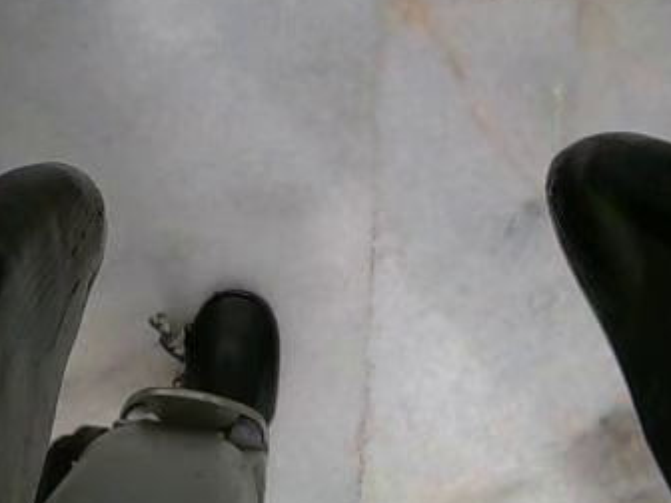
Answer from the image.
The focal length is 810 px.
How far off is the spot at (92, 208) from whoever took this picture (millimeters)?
100
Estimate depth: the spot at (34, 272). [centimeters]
7.2
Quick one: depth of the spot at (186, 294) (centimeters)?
62.1
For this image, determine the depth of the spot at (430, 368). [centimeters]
65.5
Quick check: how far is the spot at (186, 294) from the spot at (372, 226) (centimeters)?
15.3
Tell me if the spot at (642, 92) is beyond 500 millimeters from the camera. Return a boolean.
true
